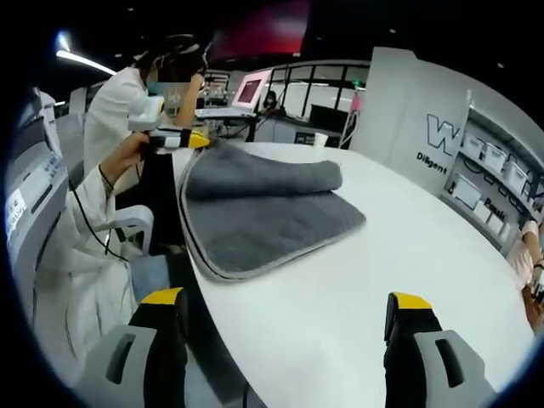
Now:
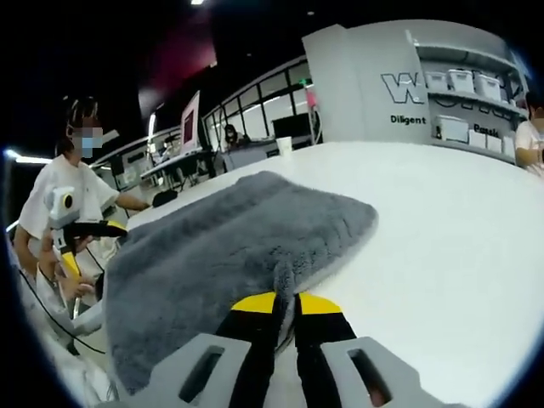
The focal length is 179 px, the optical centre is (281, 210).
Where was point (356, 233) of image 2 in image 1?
[349, 226]
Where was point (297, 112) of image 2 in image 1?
[339, 108]
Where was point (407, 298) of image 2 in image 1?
[362, 260]
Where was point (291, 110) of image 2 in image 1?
[333, 102]
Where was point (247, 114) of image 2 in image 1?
[292, 87]
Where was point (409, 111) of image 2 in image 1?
[436, 157]
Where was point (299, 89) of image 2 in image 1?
[350, 89]
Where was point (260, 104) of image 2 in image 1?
[308, 84]
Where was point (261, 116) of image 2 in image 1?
[304, 94]
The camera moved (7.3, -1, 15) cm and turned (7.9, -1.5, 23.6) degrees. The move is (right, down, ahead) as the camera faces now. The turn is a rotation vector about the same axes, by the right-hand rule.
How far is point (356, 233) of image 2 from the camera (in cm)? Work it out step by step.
Same point in image 1: (349, 226)
Lens distortion: too large to triangulate
Depth by eye: about 16.9 cm
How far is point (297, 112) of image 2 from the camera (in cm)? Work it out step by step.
Same point in image 1: (339, 108)
Lens distortion: too large to triangulate
Depth by eye: about 340.8 cm
